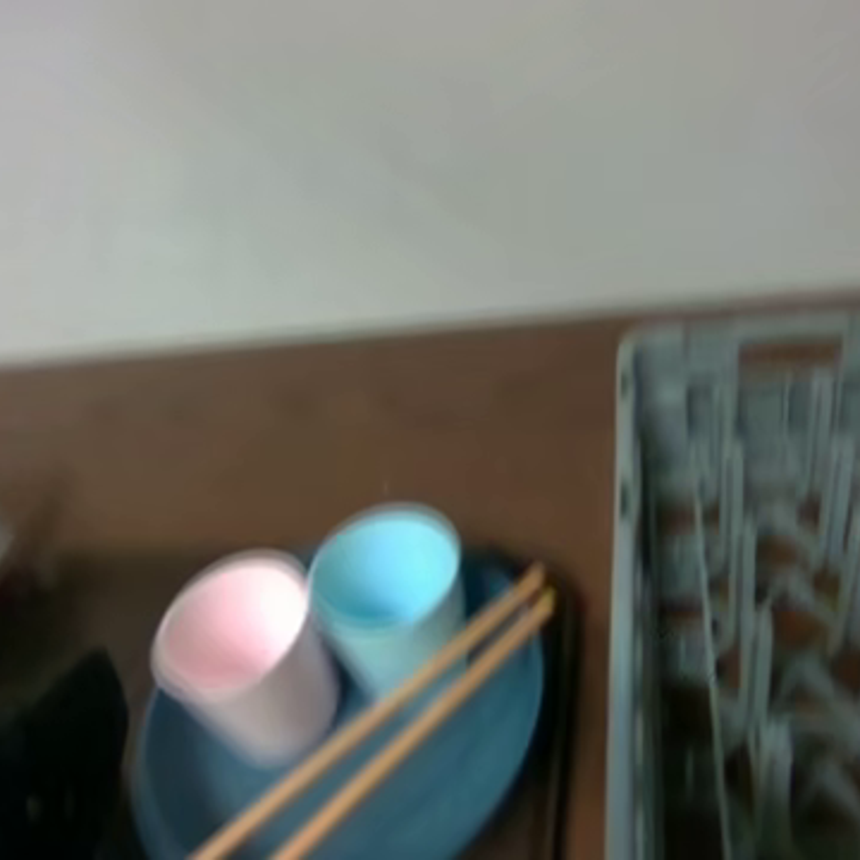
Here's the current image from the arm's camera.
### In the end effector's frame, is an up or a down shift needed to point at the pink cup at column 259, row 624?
down

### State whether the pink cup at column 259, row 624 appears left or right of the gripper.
left

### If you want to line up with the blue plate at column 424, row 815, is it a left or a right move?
left

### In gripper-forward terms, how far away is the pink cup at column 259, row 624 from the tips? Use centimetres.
25.6 centimetres

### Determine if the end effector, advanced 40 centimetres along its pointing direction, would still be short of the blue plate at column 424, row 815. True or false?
false

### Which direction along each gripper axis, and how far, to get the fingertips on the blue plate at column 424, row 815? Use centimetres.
left: 2.9 centimetres, down: 24.7 centimetres, forward: 18.3 centimetres

